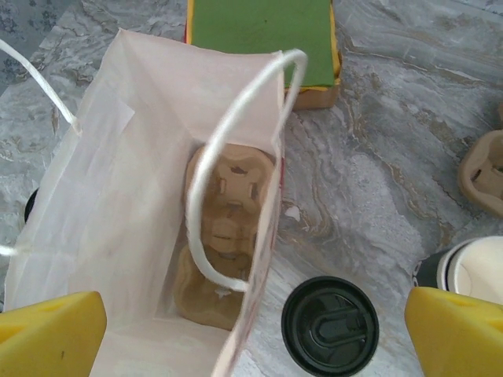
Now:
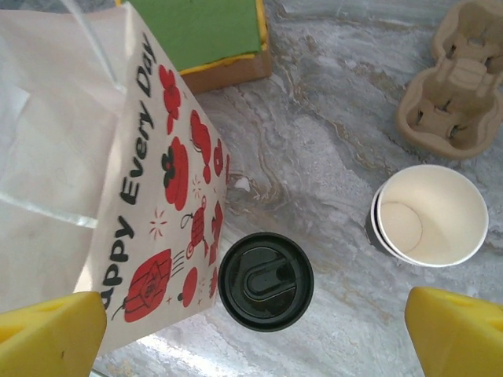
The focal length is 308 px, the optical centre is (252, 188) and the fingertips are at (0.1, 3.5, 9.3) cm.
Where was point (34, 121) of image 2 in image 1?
[130, 138]
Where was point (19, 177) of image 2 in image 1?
[110, 196]
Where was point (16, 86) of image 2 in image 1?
[125, 104]
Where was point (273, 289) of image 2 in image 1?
[341, 339]
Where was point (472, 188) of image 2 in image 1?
out of view
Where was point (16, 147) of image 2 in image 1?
[114, 164]
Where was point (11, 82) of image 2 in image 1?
[122, 99]
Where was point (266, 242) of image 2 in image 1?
[337, 288]
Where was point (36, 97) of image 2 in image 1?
[137, 114]
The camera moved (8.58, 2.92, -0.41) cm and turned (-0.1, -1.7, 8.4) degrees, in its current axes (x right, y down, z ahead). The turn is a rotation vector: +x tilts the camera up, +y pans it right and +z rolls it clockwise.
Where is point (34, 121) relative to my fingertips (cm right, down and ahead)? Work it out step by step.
Same point in image 1: (130, 138)
Lens distortion: small
Corrected for the turn = (130, 138) rotated by (0.1, 1.7, -8.4) degrees = (134, 156)
Shift in x = 134 - 34 = 100 px
Pixels from centre = 134 - 252 = -118 px
Depth = (focal length * move right - pixels from centre * move ahead) / shift = (308 * 8.58 - (-118) * (-0.41)) / 100 = (2642.64 - 48.38) / 100 = 2594.26 / 100 = 25.9 cm
Right of the camera: about -18.6 cm
Down from the camera: about -5.8 cm
From the fingertips = (right, down, depth) - fingertips = (-18.6, -5.8, 25.9) - (0.1, 3.5, 9.3) = (-18.7, -9.3, 16.6) cm
Would closing now pinch that exact spot? no
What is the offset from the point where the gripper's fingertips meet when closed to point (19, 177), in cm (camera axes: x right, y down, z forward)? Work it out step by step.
Same point in image 1: (110, 196)
Lens distortion: small
Corrected for the turn = (110, 196) rotated by (0.1, 1.7, -8.4) degrees = (124, 215)
Shift in x = 124 - 19 = 105 px
Pixels from centre = 124 - 252 = -128 px
Depth = (focal length * move right - pixels from centre * move ahead) / shift = (308 * 8.58 - (-128) * (-0.41)) / 105 = (2642.64 - 52.48) / 105 = 2590.16 / 105 = 24.7 cm
Right of the camera: about -19.0 cm
Down from the camera: about -0.9 cm
From the fingertips = (right, down, depth) - fingertips = (-19.0, -0.9, 24.7) - (0.1, 3.5, 9.3) = (-19.1, -4.4, 15.4) cm
Would closing now pinch that exact spot? no
